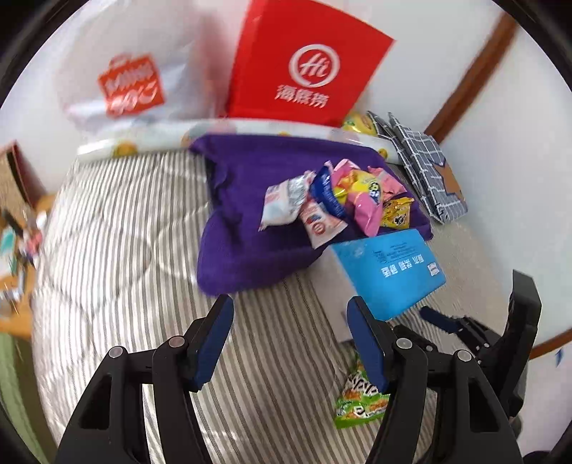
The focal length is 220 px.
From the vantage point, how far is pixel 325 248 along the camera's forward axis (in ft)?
0.713

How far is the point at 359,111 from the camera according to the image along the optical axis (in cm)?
50.3

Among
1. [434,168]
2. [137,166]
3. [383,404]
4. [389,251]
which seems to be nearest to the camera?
[383,404]

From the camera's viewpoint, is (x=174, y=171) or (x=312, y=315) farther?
(x=174, y=171)

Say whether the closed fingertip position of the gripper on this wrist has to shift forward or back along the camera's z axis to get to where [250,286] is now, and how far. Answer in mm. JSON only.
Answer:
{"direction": "forward", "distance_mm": 73}

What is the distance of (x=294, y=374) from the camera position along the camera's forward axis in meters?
0.175

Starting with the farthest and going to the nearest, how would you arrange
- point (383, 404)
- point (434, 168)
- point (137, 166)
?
point (434, 168) > point (137, 166) > point (383, 404)

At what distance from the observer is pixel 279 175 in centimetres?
30.9

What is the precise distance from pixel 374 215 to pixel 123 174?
0.344 metres

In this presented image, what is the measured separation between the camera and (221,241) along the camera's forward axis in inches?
7.28

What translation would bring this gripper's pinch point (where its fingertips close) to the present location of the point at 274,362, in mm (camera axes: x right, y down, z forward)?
(-14, 73, 47)

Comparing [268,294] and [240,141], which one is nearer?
[268,294]

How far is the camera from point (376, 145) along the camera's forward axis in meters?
0.422

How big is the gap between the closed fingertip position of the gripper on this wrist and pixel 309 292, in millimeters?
102

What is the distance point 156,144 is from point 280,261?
0.245 metres

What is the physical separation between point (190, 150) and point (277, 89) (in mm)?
181

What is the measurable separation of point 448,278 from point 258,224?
34.6cm

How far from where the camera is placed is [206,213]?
243 mm

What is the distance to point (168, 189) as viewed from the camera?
0.801 feet

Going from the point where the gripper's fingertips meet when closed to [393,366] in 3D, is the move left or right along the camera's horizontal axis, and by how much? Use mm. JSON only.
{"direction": "right", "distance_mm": 37}

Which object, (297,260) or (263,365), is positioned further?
(297,260)

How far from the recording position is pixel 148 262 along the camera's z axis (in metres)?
0.190

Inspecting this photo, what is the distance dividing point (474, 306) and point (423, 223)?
0.213 metres

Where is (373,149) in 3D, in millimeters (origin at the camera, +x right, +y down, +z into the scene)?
(178, -202, 416)

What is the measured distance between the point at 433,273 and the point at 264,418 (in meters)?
0.237

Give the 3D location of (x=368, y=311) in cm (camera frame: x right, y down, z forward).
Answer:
(3.6, 3.2, 9.4)

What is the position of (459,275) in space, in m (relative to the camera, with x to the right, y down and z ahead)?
(0.337, 0.063, 0.342)
